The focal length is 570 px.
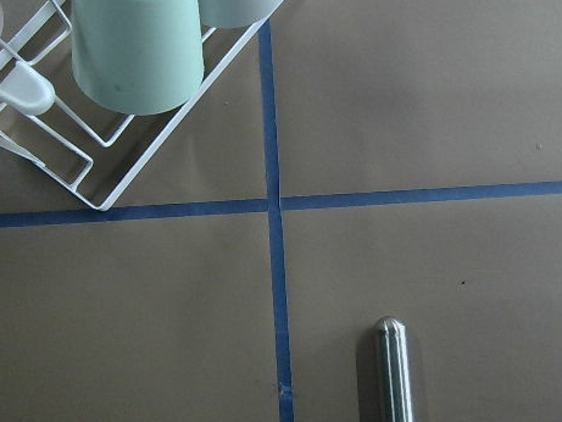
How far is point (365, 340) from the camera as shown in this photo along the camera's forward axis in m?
0.409

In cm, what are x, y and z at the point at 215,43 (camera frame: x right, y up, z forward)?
(-5.0, 12.8, 43.4)

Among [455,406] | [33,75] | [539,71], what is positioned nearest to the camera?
[33,75]

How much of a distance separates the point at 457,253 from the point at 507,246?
0.127ft

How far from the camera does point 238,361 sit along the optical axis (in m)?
0.408

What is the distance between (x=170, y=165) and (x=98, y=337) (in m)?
0.132

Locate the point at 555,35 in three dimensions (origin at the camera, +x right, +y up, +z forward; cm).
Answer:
(21.7, 13.9, 43.5)

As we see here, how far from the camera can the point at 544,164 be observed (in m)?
0.423

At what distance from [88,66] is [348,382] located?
268mm

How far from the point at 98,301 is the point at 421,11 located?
12.87 inches

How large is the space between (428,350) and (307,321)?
0.091m

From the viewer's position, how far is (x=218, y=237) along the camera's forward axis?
418 millimetres

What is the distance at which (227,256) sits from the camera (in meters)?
0.417

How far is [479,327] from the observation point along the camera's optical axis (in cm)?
40.9

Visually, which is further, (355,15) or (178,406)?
(355,15)

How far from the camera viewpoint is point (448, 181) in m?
0.422

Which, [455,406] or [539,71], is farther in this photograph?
[539,71]

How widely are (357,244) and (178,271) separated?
0.132 metres

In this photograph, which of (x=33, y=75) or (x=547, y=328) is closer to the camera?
(x=33, y=75)

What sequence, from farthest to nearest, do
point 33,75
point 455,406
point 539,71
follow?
1. point 539,71
2. point 455,406
3. point 33,75

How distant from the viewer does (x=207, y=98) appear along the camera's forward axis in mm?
430

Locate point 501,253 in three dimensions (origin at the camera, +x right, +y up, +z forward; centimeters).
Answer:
(16.5, -3.2, 41.6)

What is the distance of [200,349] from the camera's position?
16.11 inches
